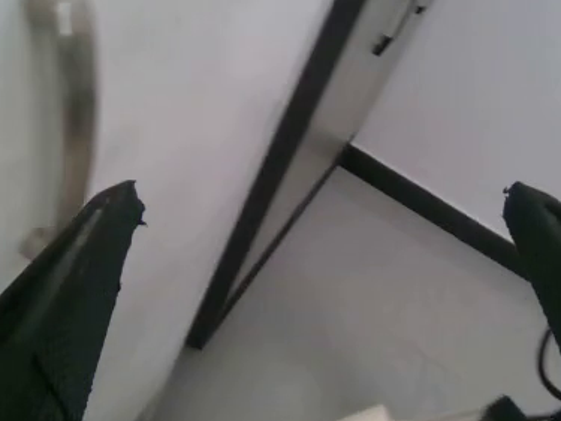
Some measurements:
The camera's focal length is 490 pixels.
From the viewpoint of this photo, pixel x=480, y=68 is 100.8 cm away.
The distance from the camera to pixel x=442, y=111 is 107.1 cm.
Out of pixel x=9, y=56 and pixel x=156, y=98, the one further from the camera is pixel x=156, y=98.
The range from the camera to pixel x=33, y=6 is 14.4 cm.
From the viewpoint of this photo, pixel x=422, y=74 is 104.2 cm away.
The camera sees pixel x=416, y=158 at a depth of 114.0 cm.
